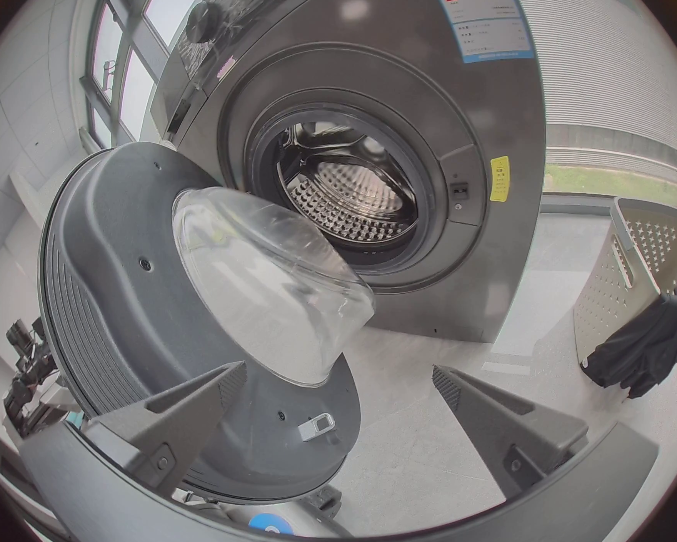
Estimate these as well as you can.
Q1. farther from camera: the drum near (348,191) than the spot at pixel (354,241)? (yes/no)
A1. Yes

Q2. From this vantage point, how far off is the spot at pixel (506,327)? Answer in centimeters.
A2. 45.7

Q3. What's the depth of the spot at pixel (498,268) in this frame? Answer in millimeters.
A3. 259

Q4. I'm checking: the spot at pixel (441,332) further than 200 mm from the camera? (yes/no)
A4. Yes

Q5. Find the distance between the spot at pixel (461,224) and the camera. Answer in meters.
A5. 0.239

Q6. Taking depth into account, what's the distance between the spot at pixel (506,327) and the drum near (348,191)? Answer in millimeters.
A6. 619

